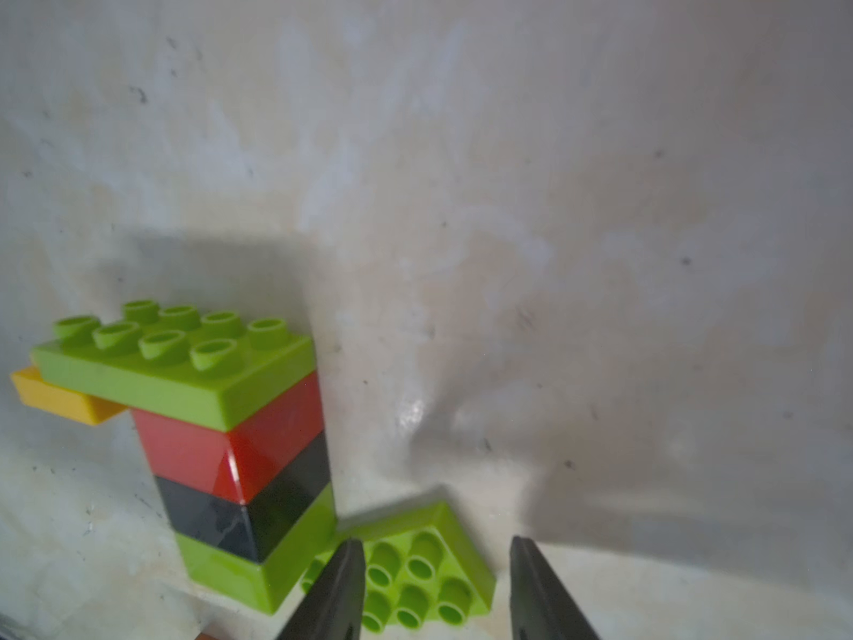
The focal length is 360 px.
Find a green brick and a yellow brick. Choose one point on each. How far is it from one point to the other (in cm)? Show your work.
Green brick: at (193, 368), depth ≈ 8.8 cm
Yellow brick: at (68, 404), depth ≈ 10.0 cm
Offset in the image plane ≈ 4.4 cm
Depth offset = 10.0 − 8.8 = 1.2 cm
Straight-line distance = √(offset in the image plane² + depth offset²) = √(4.4² + 1.2²) = 4.6 cm
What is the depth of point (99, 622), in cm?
26.0
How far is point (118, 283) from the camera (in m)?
0.121
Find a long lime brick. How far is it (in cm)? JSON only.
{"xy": [430, 575], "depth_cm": 10.4}
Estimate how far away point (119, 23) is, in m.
0.087
